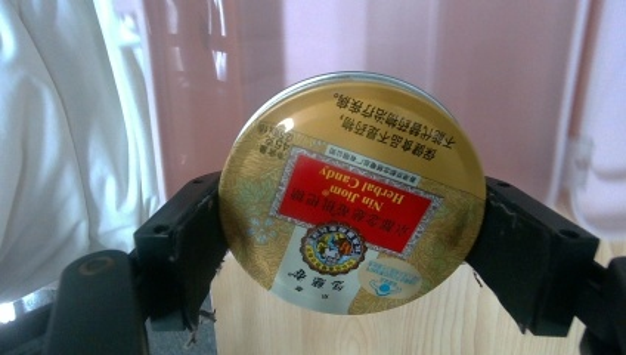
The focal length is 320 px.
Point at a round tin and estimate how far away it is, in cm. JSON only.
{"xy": [353, 181], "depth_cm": 7.7}
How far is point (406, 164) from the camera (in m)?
0.075
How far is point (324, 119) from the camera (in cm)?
7.2
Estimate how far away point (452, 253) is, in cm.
8.3
